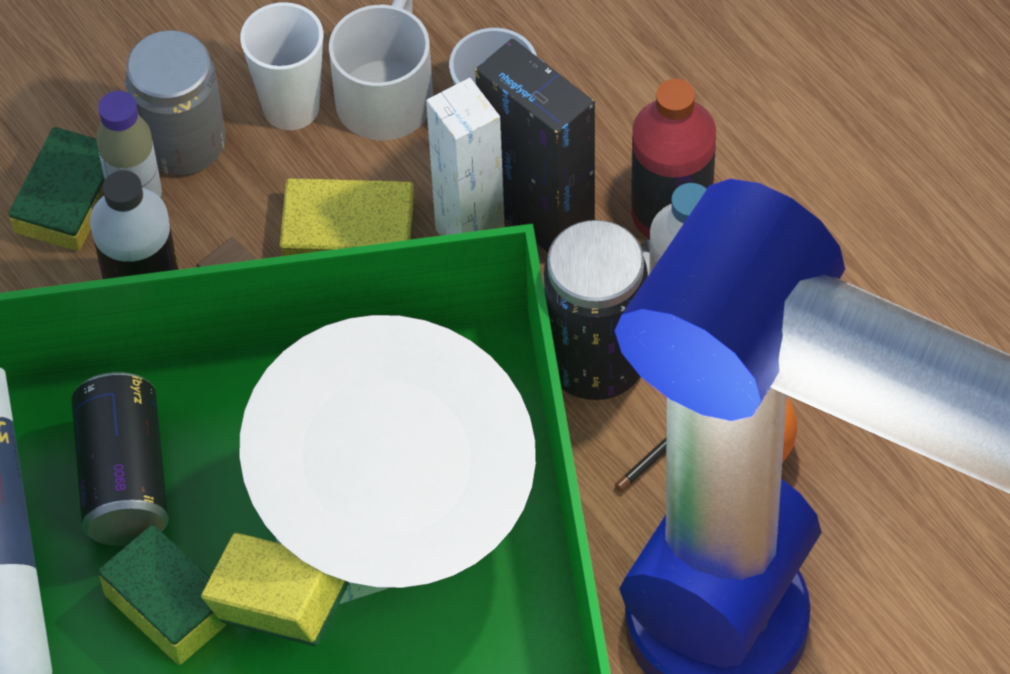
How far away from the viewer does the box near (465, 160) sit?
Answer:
2.62 meters.
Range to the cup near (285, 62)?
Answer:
2.82 meters.
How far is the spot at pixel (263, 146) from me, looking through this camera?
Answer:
2.82 meters.
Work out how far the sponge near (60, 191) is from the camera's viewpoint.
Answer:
2.76 meters.
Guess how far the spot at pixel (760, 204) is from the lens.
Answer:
2.16 meters.
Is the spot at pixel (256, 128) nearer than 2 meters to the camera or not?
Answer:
No.
